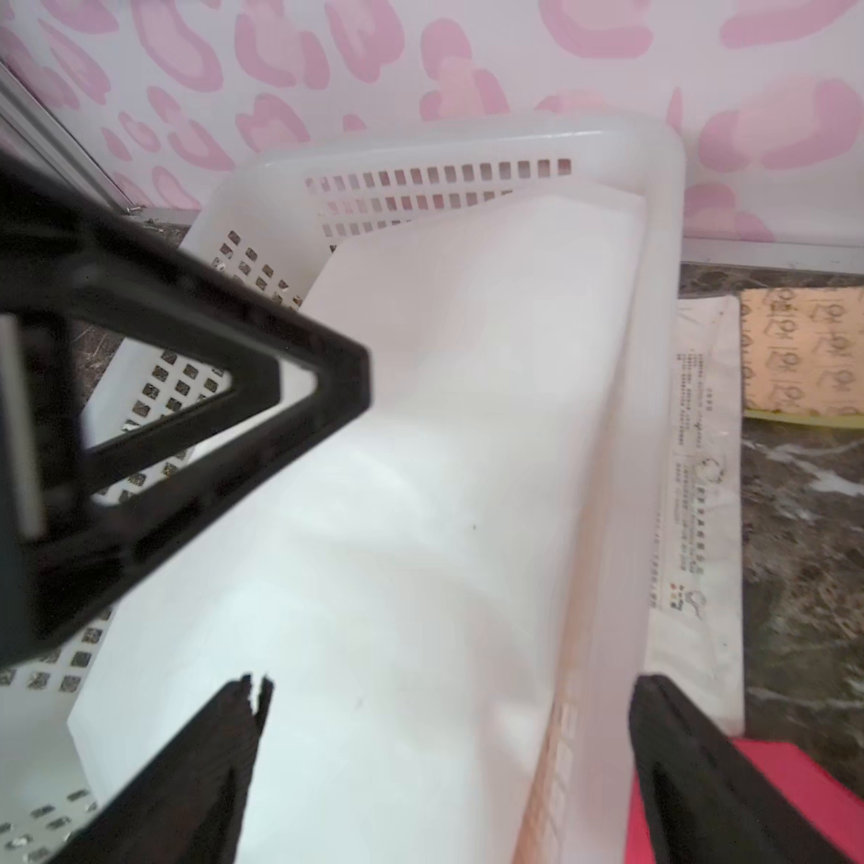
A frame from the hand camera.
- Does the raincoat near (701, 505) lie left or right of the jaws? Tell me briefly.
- Right.
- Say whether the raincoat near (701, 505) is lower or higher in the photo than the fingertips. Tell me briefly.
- The raincoat near (701, 505) is higher in the photo.
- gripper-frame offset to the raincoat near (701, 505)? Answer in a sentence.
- It's 12.9 cm right, 4.7 cm down and 13.5 cm forward.
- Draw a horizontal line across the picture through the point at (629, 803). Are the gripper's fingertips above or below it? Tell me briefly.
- In the picture, the gripper's fingertips are above the point at (629, 803).
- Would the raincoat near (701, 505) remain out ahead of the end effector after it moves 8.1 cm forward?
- Yes.
